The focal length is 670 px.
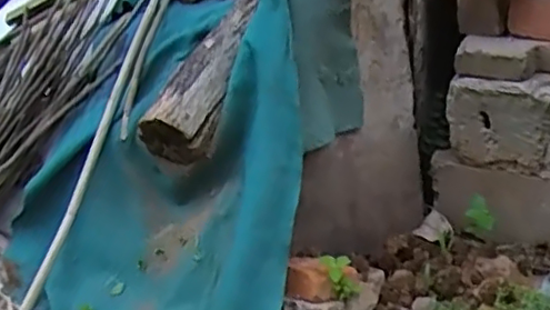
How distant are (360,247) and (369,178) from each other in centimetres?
16.0

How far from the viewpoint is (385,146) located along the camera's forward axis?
1.474m

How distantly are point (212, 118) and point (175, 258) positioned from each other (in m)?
0.291

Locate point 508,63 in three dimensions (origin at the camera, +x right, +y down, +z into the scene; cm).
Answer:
(46.8, -18.3, 135.4)

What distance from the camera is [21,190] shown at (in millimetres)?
1494

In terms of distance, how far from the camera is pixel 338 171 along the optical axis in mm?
1441

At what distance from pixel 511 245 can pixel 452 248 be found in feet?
0.447

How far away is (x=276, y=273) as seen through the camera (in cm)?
123.0

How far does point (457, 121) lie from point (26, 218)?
966 millimetres

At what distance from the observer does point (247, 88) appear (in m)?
1.314

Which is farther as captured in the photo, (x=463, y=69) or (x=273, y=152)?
(x=463, y=69)

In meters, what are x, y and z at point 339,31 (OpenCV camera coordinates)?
(0.126, -0.242, 1.315)

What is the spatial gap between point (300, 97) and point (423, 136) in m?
0.466

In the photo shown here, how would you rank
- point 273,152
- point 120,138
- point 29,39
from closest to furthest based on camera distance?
point 273,152, point 120,138, point 29,39

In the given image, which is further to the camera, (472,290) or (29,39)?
(29,39)

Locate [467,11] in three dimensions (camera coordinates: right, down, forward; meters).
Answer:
(0.410, -0.306, 1.439)

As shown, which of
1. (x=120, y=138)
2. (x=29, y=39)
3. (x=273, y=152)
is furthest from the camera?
(x=29, y=39)

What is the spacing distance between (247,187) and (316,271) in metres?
0.212

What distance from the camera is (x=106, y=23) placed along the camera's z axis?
63.54 inches

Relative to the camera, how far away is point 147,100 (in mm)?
1412

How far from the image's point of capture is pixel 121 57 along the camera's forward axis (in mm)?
1634

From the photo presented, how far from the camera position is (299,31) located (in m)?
1.254

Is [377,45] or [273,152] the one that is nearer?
[273,152]
